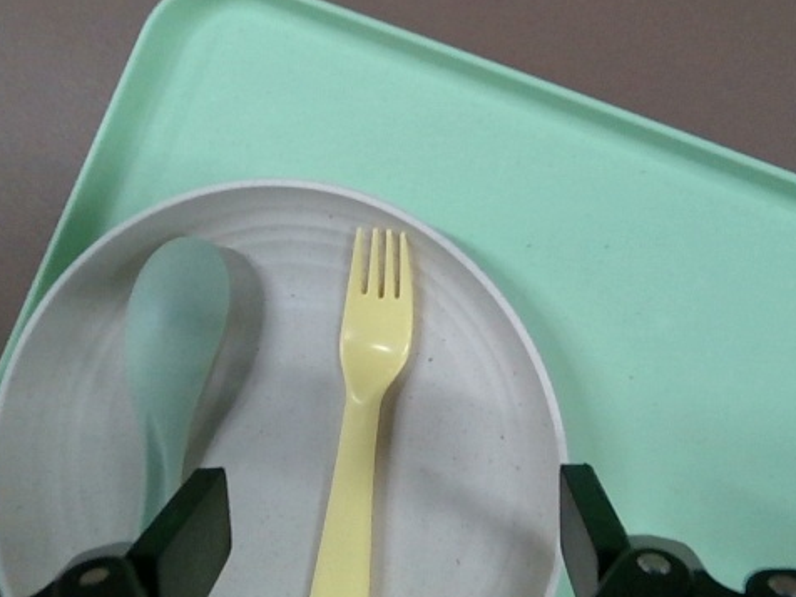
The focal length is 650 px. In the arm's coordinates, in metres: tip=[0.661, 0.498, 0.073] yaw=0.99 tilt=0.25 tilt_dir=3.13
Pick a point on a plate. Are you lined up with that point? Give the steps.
Plate: at (467, 517)
Where the gripper would land: (426, 443)
Gap right in the picture ≈ 0.013 m
Gap up in the picture ≈ -0.026 m
Picture right, in the arm's axes = (cos(yaw), sin(yaw)) = (cos(0.99), sin(0.99)) = (0.549, 0.836)
Picture up, in the arm's axes = (-sin(yaw), cos(yaw)) = (-0.836, 0.549)
Move = gap right × picture right + gap up × picture up = 0.013 × (0.549, 0.836) + (-0.026) × (-0.836, 0.549) = (0.029, -0.003) m
Goal = tip + move = (0.661, 0.498) + (0.029, -0.003) = (0.690, 0.495) m
Length of the move = √(0.029² + (-0.003)²) = 0.029 m
Lined up (within 0.02 m)? 0.029 ≥ 0.02, so no
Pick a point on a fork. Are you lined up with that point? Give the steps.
Fork: at (363, 407)
Where the gripper would land: (426, 443)
Gap right in the picture ≈ -0.018 m
Gap up in the picture ≈ 0.013 m
Picture right, in the arm's axes = (cos(yaw), sin(yaw)) = (cos(0.99), sin(0.99)) = (0.549, 0.836)
Picture up, in the arm's axes = (-sin(yaw), cos(yaw)) = (-0.836, 0.549)
Move = gap right × picture right + gap up × picture up = -0.018 × (0.549, 0.836) + 0.013 × (-0.836, 0.549) = (-0.021, -0.008) m
Goal = tip + move = (0.661, 0.498) + (-0.021, -0.008) = (0.640, 0.490) m
Length of the move = √((-0.021)² + (-0.008)²) = 0.022 m
Lined up (within 0.02 m)? 0.022 ≥ 0.02, so no
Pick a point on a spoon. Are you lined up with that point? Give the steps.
Spoon: at (174, 331)
Where the gripper would land: (426, 443)
Gap right in the picture ≈ -0.073 m
Gap up in the picture ≈ 0.038 m
Picture right, in the arm's axes = (cos(yaw), sin(yaw)) = (cos(0.99), sin(0.99)) = (0.549, 0.836)
Picture up, in the arm's axes = (-sin(yaw), cos(yaw)) = (-0.836, 0.549)
Move = gap right × picture right + gap up × picture up = -0.073 × (0.549, 0.836) + 0.038 × (-0.836, 0.549) = (-0.072, -0.040) m
Goal = tip + move = (0.661, 0.498) + (-0.072, -0.040) = (0.589, 0.458) m
Length of the move = √((-0.072)² + (-0.040)²) = 0.082 m
Lined up (within 0.02 m)? 0.082 ≥ 0.02, so no
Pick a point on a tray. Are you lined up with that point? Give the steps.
Tray: at (701, 348)
Where the gripper would land: (426, 443)
Gap right in the picture ≈ 0.094 m
Gap up in the picture ≈ 0.030 m
Picture right, in the arm's axes = (cos(yaw), sin(yaw)) = (cos(0.99), sin(0.99)) = (0.549, 0.836)
Picture up, in the arm's axes = (-sin(yaw), cos(yaw)) = (-0.836, 0.549)
Move = gap right × picture right + gap up × picture up = 0.094 × (0.549, 0.836) + 0.030 × (-0.836, 0.549) = (0.027, 0.095) m
Goal = tip + move = (0.661, 0.498) + (0.027, 0.095) = (0.688, 0.593) m
Length of the move = √(0.027² + 0.095²) = 0.099 m
Lined up (within 0.02 m)? 0.099 ≥ 0.02, so no
